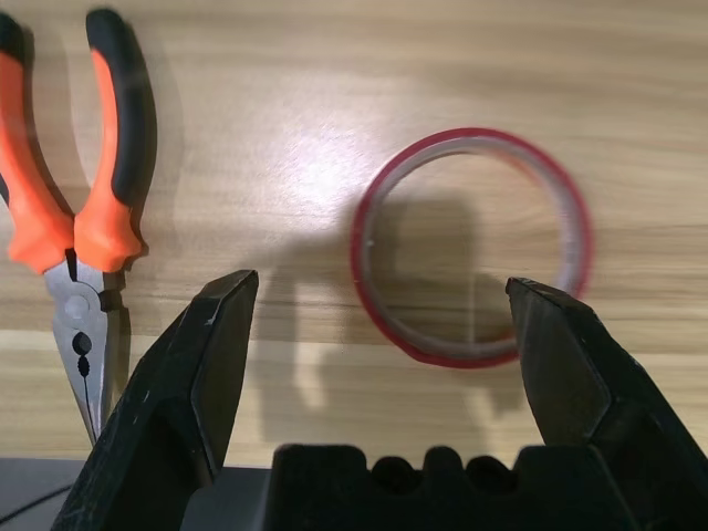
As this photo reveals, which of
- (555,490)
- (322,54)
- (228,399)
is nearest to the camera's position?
(555,490)

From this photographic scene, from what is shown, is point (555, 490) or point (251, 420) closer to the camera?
point (555, 490)

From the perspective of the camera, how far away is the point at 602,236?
0.17m

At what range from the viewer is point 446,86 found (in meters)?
0.17

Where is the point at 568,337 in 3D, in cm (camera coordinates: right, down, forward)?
(4.8, 1.5, 9.4)

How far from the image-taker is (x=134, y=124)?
0.15 meters

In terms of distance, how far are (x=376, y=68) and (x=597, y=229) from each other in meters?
0.10

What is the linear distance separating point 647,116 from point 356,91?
11.1 cm

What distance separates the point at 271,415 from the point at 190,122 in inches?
4.67

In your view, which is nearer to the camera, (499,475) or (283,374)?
(499,475)

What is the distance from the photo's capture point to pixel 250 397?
17.4cm

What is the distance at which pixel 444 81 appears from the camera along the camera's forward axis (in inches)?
6.49

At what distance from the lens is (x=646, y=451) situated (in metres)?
0.07

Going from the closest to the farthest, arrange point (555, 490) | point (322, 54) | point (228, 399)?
point (555, 490) < point (228, 399) < point (322, 54)

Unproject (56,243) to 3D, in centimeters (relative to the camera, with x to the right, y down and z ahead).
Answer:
(-10.3, -0.8, 15.5)

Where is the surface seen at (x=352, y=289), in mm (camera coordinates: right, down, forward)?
(2, 9, 170)

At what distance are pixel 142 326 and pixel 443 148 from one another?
0.14 meters

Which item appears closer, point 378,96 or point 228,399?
point 228,399

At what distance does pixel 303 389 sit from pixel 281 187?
0.08m

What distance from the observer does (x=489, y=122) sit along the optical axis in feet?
0.54

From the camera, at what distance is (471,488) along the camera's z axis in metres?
0.06

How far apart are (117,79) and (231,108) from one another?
0.129 feet

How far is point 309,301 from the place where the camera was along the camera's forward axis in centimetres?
17.1
